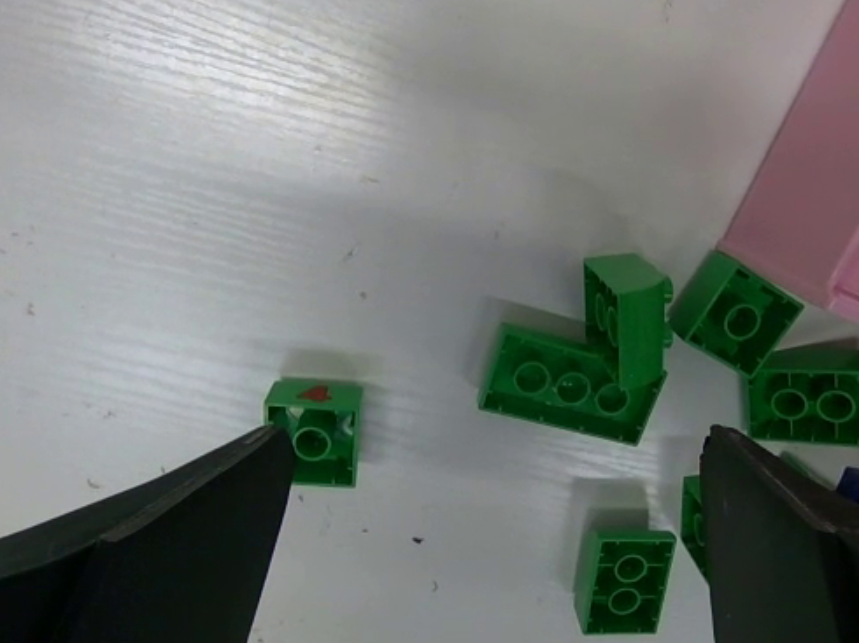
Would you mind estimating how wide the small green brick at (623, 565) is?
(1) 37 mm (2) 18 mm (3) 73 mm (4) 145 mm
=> (1) 37 mm
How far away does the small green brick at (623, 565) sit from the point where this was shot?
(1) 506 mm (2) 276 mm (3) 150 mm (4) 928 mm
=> (2) 276 mm
